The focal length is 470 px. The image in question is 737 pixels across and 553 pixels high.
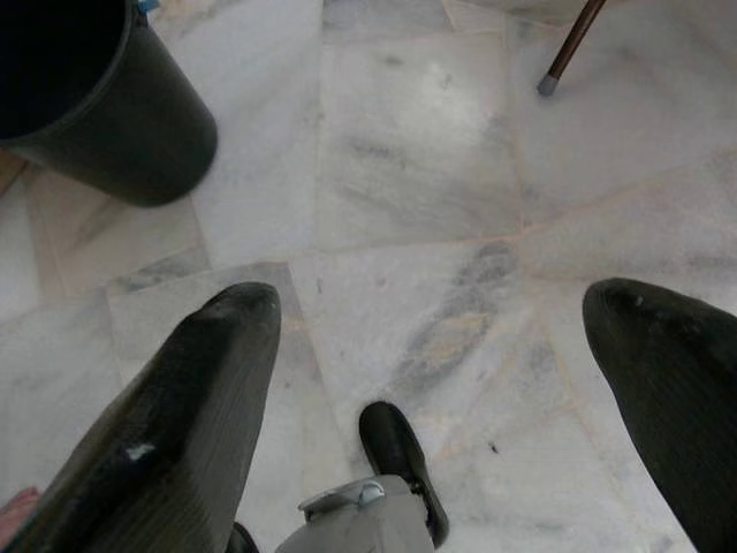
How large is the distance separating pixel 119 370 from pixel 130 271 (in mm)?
171

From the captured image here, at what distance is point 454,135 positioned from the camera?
2.483 feet

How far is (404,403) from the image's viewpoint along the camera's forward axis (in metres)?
0.666

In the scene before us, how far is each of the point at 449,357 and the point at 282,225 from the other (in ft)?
1.123

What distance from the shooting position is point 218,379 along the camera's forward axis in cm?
6.3

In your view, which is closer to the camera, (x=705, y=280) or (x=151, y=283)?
(x=705, y=280)

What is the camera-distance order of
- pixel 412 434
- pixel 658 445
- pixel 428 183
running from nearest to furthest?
pixel 658 445
pixel 412 434
pixel 428 183

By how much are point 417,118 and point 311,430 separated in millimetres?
521

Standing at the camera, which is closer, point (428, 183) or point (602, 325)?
point (602, 325)

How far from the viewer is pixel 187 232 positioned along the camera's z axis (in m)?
0.814

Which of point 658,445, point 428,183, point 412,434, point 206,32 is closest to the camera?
point 658,445

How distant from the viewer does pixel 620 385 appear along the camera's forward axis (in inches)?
3.52

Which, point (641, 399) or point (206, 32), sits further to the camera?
point (206, 32)

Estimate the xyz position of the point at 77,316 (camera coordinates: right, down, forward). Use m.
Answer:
(-0.506, 0.078, 0.826)

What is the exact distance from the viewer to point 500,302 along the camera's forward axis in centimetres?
67.7

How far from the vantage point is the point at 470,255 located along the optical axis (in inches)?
27.65

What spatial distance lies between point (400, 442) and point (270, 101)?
2.011ft

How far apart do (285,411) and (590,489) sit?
42.8 cm

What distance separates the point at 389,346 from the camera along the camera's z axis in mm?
690

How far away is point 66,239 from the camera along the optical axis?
34.26 inches

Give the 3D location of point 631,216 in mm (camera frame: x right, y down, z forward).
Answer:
(397, -83, 689)

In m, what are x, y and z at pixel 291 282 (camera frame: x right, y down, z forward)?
(-0.115, 0.017, 0.745)

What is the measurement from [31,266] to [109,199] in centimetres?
19.1
